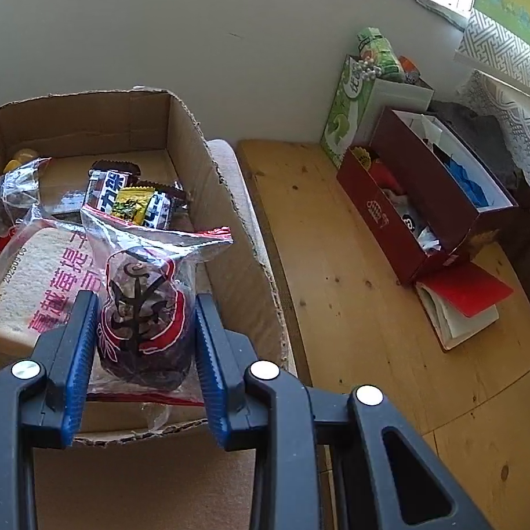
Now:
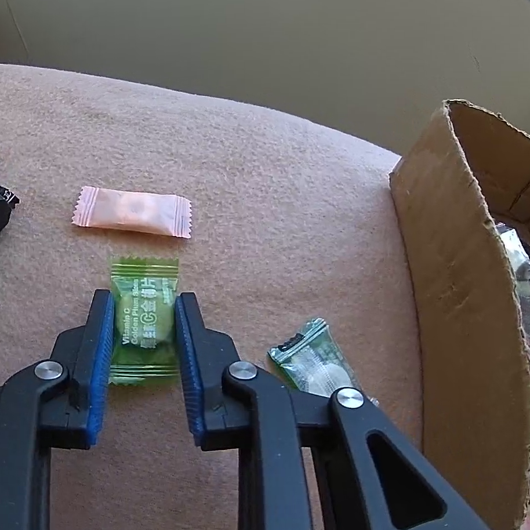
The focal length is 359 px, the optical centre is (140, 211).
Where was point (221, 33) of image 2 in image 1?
[14, 97]
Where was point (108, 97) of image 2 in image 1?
out of view
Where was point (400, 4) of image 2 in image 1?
[138, 21]
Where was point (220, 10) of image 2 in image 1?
[7, 80]
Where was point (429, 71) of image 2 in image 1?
[188, 63]
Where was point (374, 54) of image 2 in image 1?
[132, 69]
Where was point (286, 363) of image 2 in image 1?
out of view
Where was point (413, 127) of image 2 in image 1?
[197, 114]
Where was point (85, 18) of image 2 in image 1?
out of view
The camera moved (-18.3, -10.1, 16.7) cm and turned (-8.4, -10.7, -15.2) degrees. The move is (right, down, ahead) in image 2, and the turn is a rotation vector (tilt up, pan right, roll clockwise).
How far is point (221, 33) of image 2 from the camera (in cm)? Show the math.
In image 1: (14, 97)
Lens distortion: too large to triangulate
Depth ≈ 51.2 cm
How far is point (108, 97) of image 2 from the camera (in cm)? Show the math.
In image 1: out of view, so can't triangulate
Depth ≈ 20.0 cm
